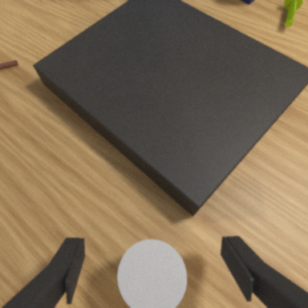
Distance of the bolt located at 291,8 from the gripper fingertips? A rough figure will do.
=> approximately 0.22 m
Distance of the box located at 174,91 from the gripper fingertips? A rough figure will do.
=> approximately 0.10 m
